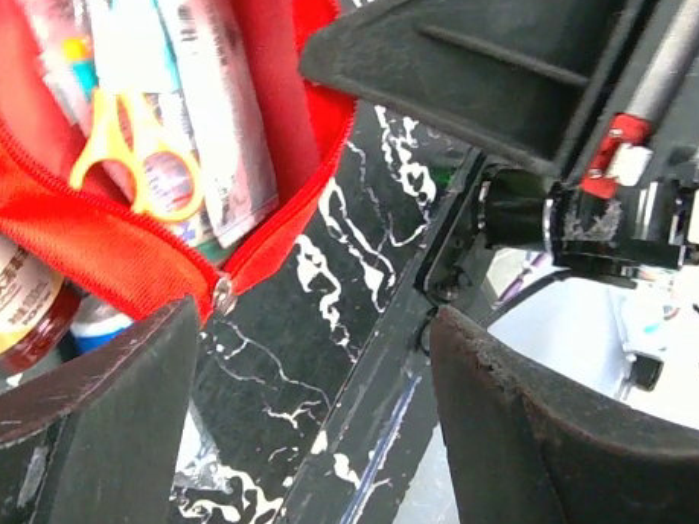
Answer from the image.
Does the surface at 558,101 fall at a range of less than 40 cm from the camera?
Yes
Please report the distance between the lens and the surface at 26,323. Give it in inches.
7.5
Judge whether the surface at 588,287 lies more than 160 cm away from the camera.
No
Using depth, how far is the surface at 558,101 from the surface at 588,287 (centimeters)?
57.2
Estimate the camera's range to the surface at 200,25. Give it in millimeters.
207
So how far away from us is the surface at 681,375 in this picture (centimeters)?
81.0
